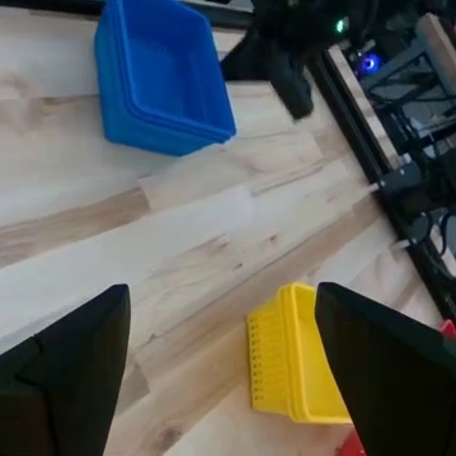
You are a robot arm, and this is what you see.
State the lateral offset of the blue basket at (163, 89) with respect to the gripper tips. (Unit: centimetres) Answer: left by 3.5 centimeters
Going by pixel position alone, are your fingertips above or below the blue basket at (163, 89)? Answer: below
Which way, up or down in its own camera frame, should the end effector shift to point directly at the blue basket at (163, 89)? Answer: up
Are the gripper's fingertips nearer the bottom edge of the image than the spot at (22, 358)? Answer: no
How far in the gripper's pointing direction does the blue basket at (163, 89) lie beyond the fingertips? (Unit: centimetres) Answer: about 36.8 centimeters
